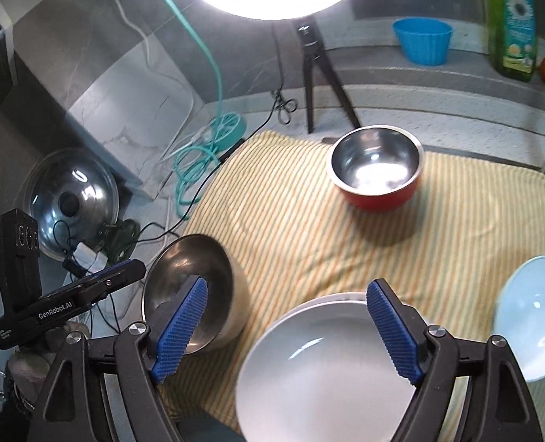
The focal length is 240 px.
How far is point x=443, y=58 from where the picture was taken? It's roughly 26.6 cm from the lens.
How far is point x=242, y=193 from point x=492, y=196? The distance is about 35.7 cm.
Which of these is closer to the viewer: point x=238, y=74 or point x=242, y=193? Pretty sure it's point x=242, y=193.
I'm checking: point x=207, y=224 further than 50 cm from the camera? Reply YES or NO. NO
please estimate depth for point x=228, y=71 I'd say 49.2 cm.
